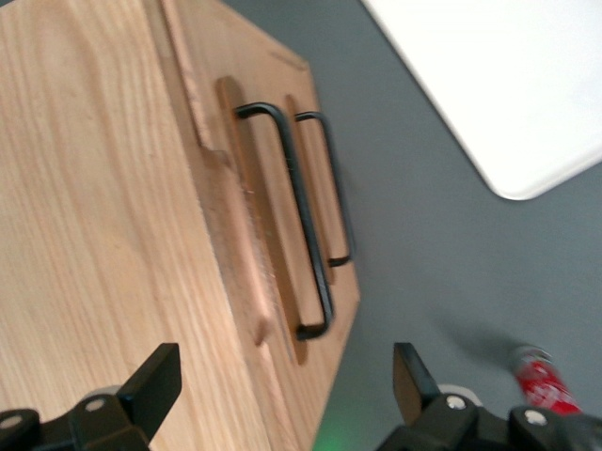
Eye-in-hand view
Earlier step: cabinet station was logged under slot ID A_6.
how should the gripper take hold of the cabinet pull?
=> Close the fingers around the bar's middle, then pull gently.
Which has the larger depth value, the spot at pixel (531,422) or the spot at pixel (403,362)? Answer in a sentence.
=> The spot at pixel (403,362) is further away.
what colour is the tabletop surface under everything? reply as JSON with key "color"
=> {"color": "gray"}
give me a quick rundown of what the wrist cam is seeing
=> A light wooden cabinet with two dark bar handles fills the left and middle of the view, resting on a plain gray surface. A white flat panel with a rounded corner sits at the top right, and a small red item with white markings is at the lower right. The black gripper fingers show along the bottom edge.
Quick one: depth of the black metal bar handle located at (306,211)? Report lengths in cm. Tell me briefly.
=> Roughly 24.3 cm from the viewpoint.
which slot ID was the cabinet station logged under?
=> The cabinet station was logged under slot ID A_6.
